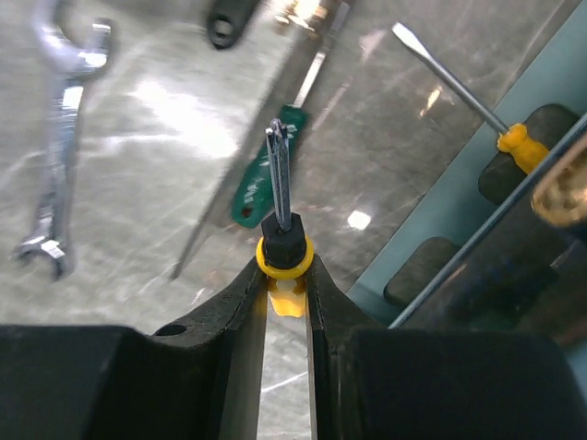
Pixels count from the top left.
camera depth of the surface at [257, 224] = 26 cm
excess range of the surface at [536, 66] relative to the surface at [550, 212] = 9 cm
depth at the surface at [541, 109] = 22 cm
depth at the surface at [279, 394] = 36 cm
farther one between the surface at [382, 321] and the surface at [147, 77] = The surface at [382, 321]
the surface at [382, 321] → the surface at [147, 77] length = 25 cm
